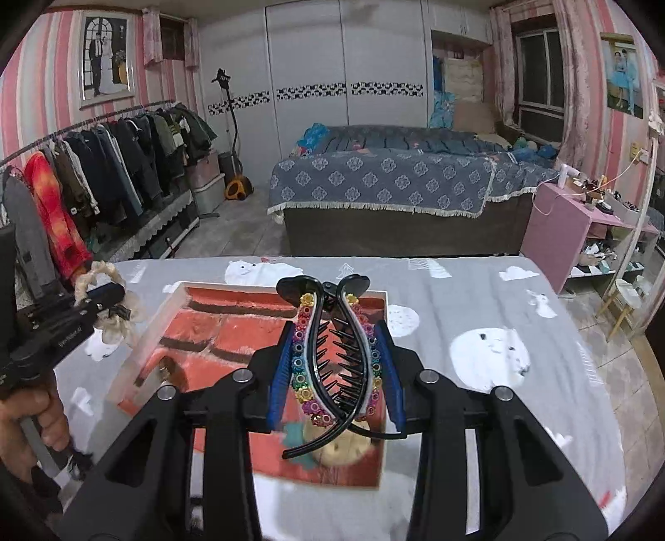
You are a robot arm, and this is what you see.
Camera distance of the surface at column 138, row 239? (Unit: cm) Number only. 155.1
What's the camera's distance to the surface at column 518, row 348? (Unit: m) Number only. 0.251
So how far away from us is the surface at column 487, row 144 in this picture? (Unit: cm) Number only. 207.6
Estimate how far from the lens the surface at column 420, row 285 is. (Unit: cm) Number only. 37.3
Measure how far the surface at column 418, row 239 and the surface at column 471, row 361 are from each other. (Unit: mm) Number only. 1320
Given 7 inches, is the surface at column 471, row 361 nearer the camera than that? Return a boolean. False
